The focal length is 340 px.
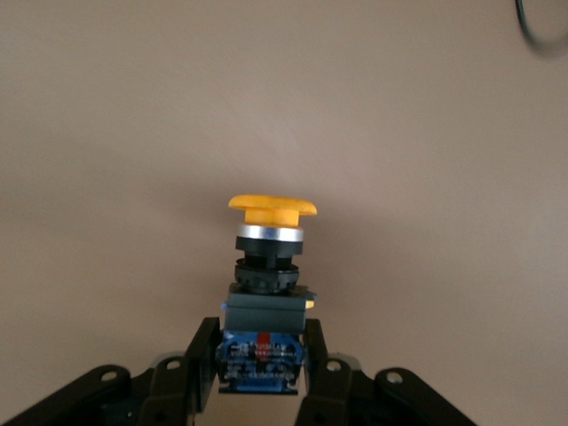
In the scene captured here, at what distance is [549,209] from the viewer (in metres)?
0.31

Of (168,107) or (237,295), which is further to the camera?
(168,107)

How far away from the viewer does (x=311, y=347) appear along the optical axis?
13.0 centimetres

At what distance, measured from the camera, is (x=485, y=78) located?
292 millimetres

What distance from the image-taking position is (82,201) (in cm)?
30.5

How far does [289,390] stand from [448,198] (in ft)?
0.78

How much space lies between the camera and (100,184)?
30.3 centimetres

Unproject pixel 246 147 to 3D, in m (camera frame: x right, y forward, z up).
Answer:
(-0.035, 0.299, 0.058)

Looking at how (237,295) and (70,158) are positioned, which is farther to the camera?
(70,158)

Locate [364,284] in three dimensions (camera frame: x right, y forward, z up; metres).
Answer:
(0.072, 0.317, -0.065)

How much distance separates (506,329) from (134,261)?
0.35 metres

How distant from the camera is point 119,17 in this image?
285 mm

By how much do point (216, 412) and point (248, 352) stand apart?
24.6 cm

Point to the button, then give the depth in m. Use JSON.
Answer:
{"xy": [265, 266], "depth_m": 0.149}

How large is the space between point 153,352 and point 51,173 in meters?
0.19

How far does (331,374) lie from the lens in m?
0.11

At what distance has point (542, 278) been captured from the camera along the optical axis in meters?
0.32

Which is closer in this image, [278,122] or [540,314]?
[278,122]
